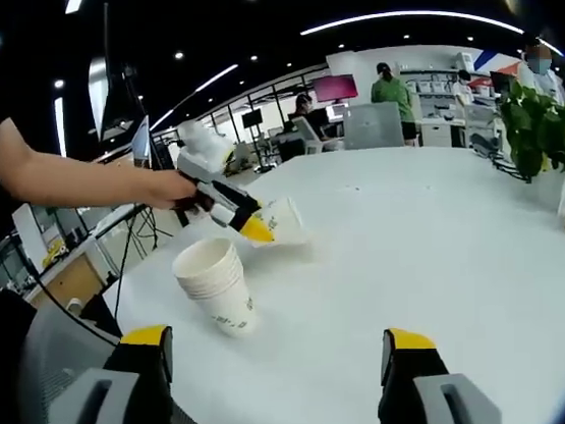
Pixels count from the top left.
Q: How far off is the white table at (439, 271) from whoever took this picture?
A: About 23.4 cm.
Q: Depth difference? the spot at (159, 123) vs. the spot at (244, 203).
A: About 470.0 cm.
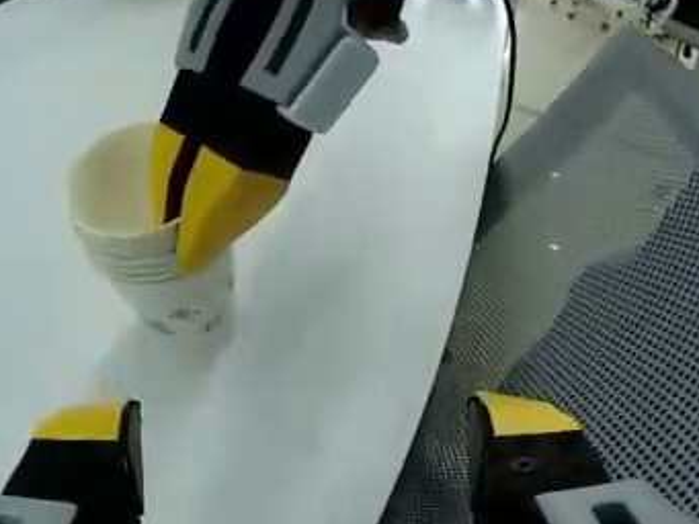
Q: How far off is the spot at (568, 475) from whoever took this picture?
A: About 7.6 cm.
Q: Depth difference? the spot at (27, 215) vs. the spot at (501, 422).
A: About 18.3 cm.
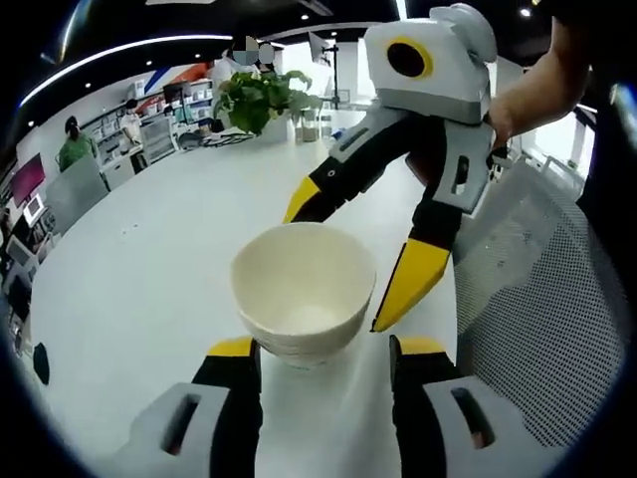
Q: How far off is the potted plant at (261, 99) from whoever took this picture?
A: About 54.1 cm.
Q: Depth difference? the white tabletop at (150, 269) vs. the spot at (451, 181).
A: About 15.2 cm.
